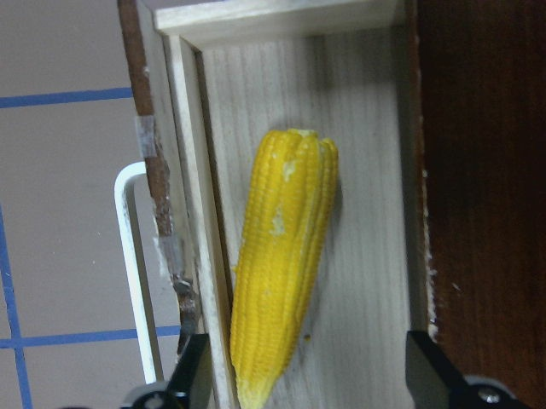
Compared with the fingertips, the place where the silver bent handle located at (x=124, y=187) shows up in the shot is higher.
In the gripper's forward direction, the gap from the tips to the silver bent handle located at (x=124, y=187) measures 9.5 cm.
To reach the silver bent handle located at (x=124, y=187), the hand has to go left.
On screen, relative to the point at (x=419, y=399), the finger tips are higher.
